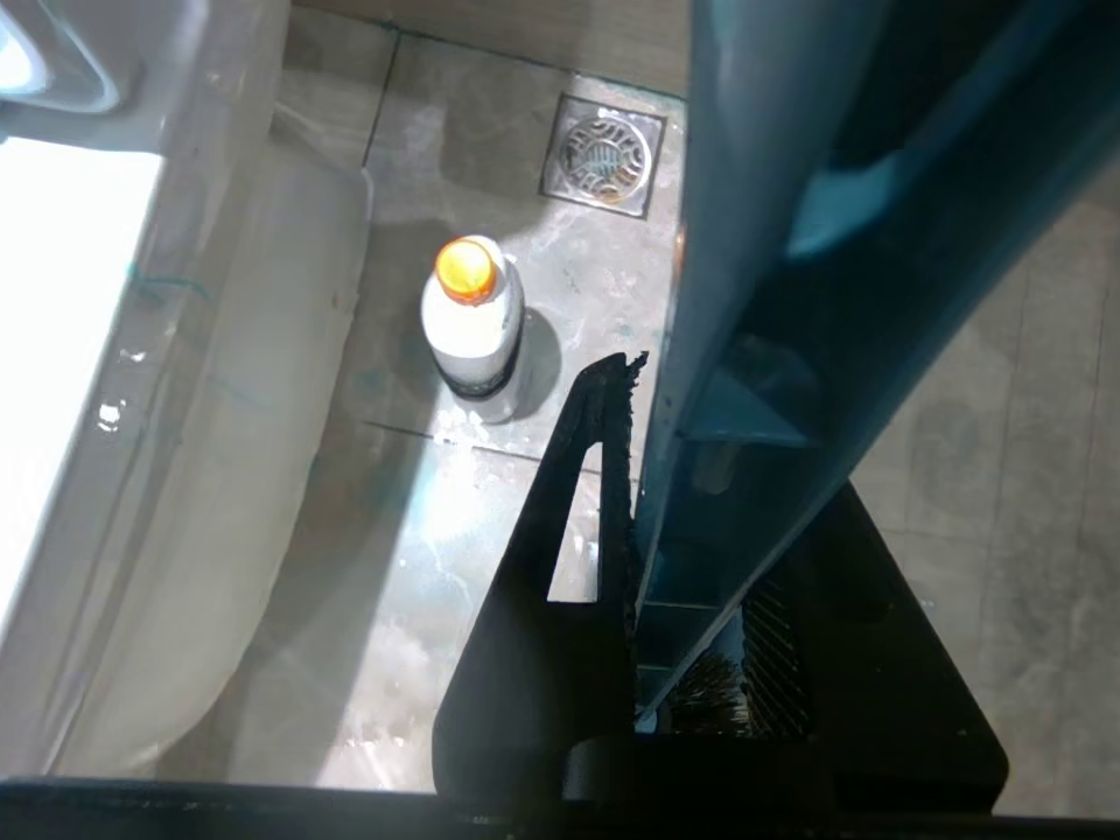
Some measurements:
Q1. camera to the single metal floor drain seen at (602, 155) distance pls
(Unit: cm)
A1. about 72.8 cm

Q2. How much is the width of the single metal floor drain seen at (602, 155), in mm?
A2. about 104 mm

